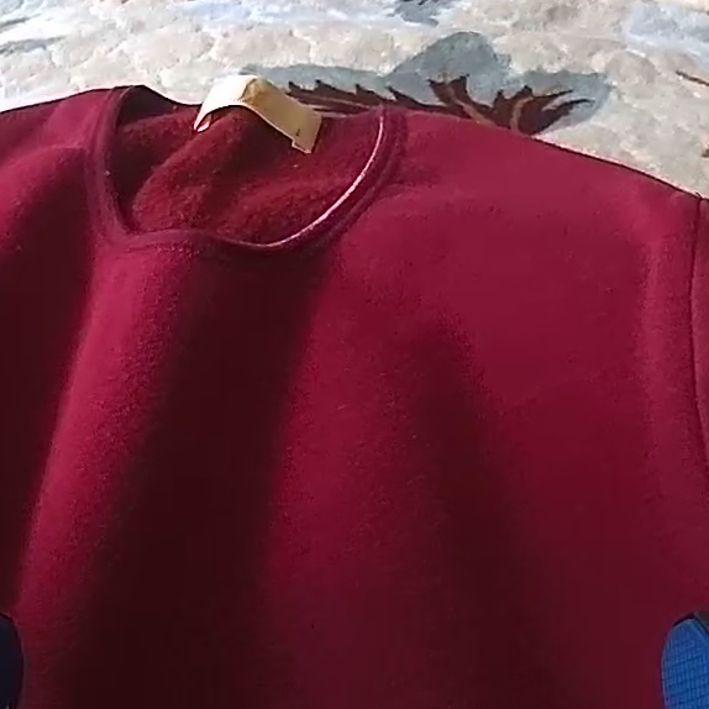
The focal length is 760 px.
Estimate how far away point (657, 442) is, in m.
0.178
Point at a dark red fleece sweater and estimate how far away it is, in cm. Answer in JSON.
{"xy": [326, 460], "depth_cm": 17.1}
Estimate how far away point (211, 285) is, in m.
0.187
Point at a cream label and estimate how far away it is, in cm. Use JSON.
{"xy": [258, 101], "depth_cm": 24.5}
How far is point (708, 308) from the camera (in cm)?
19.4
